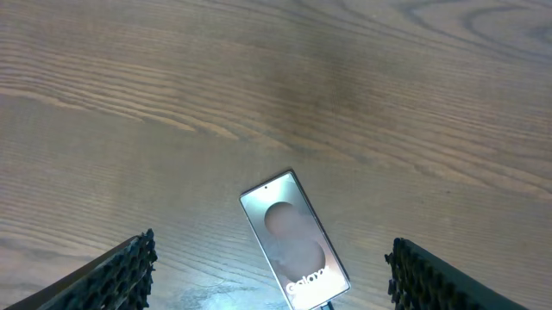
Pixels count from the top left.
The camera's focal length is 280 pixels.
How should I move, left or right, to get my gripper in line with the phone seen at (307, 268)?
A: right
B: left
A

In the picture from the camera on the wrist, what's the up/down difference between the phone and the gripper's direction line?
A: 0.211 meters up
B: 0.211 meters down
B

Teleop check — nudging the hand 0.11 meters forward, would it still be short of the phone?
A: Yes
B: No
A

